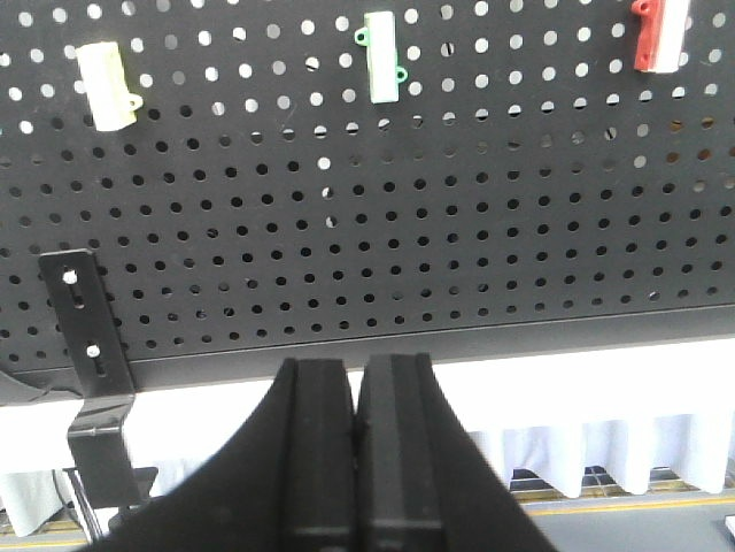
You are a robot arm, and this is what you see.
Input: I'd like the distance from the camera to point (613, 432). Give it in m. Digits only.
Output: 1.251
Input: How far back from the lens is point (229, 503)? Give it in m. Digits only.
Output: 0.068
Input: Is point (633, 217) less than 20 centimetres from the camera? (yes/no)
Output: no
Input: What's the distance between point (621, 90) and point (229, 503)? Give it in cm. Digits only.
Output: 28.0
